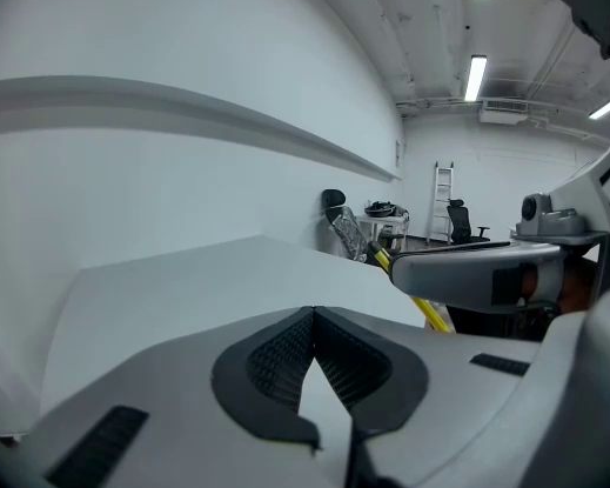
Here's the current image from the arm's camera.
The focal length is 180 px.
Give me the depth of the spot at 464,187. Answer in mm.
2885 mm.

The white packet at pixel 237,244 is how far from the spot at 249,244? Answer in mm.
I can't see the white packet here.

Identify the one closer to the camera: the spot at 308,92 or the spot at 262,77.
The spot at 262,77.

